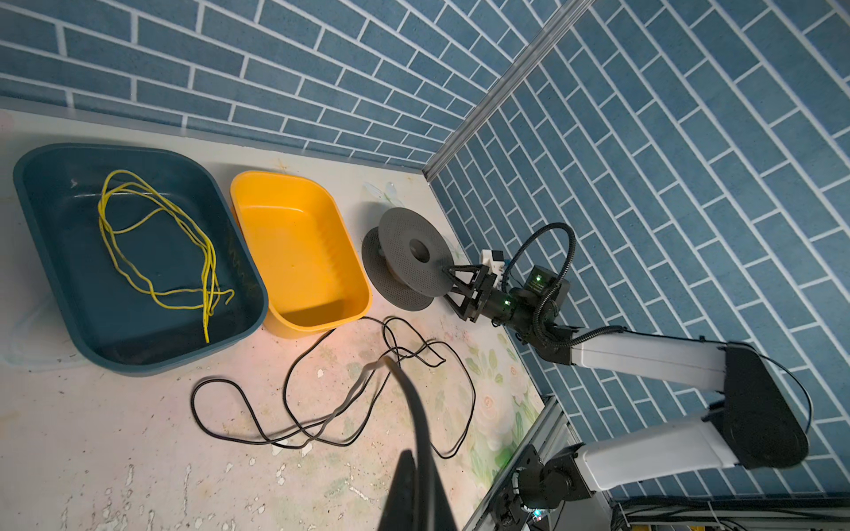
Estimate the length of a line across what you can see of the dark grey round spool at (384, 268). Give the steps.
Actual span ≈ 17.6 cm
Edge pixels: (363, 241), (418, 310)
Apparent span = sqrt((418 - 363)^2 + (310 - 241)^2) = 88 px
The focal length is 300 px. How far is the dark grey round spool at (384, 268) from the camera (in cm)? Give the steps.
Depth = focal length * actual span / apparent span = 300 * 17.6 / 88 = 60.0 cm
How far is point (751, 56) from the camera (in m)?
0.506
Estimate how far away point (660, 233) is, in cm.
62.2
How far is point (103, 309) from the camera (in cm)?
31.8
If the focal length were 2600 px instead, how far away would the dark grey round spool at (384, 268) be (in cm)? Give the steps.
Depth = focal length * actual span / apparent span = 2600 * 17.6 / 88 = 520.0 cm
